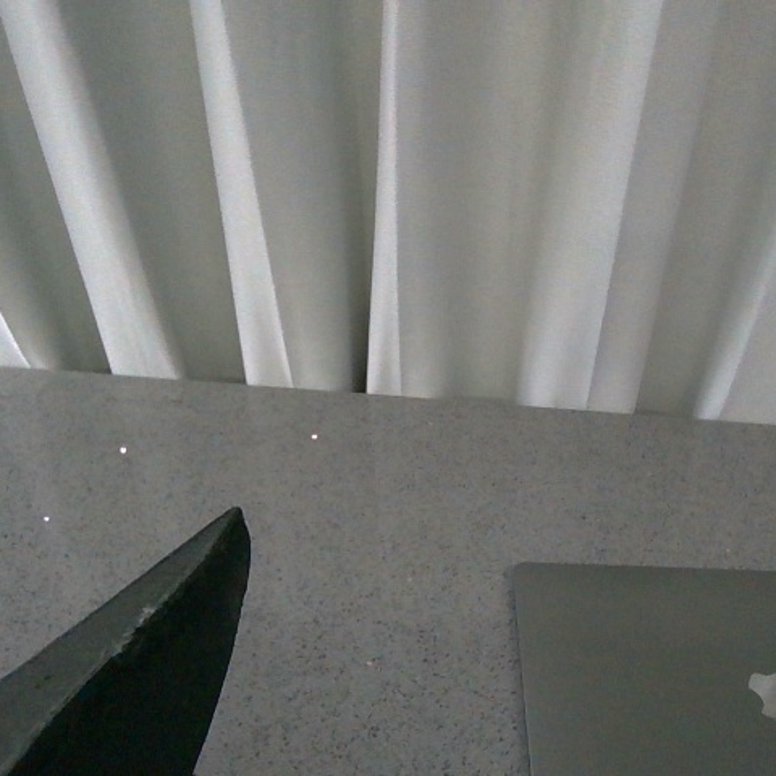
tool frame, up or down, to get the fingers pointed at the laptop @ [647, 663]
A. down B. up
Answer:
A.
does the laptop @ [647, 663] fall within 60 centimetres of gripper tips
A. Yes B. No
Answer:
A.
